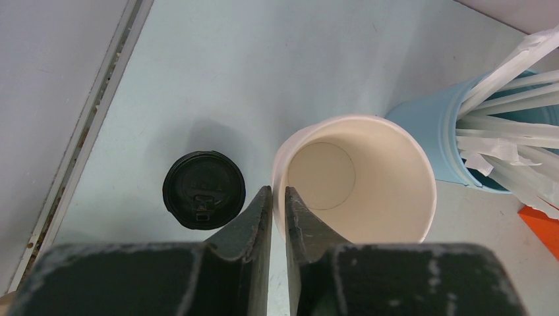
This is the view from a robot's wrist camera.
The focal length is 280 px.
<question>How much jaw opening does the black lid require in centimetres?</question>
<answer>Around 9.4 cm</answer>
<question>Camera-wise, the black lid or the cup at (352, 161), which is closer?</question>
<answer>The cup</answer>
